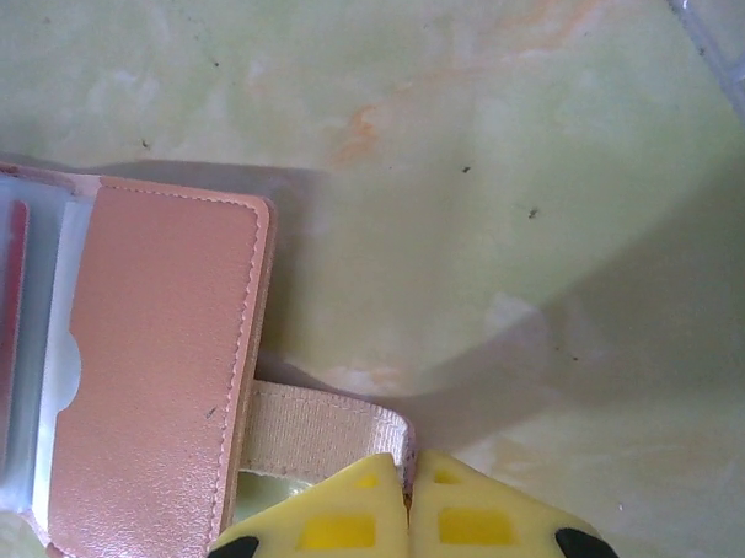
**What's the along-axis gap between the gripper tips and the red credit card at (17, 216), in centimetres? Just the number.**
5.3

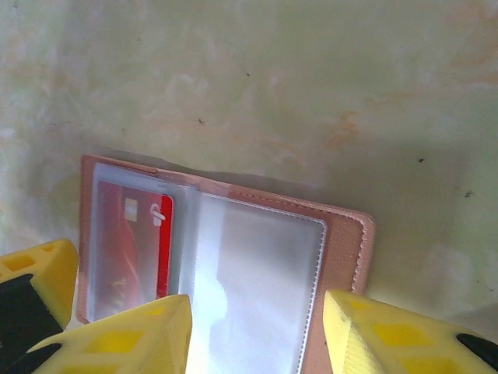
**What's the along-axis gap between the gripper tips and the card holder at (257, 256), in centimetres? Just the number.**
3.6

